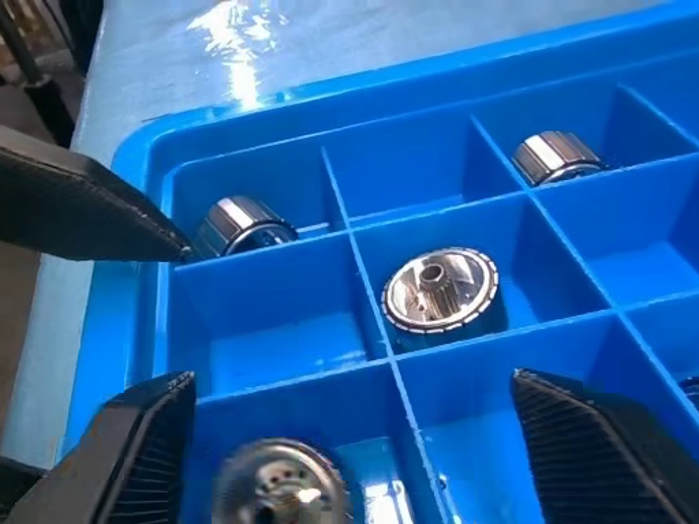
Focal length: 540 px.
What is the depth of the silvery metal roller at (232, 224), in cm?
18.4
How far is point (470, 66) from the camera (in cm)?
18.1
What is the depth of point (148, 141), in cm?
18.7
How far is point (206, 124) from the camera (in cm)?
18.6
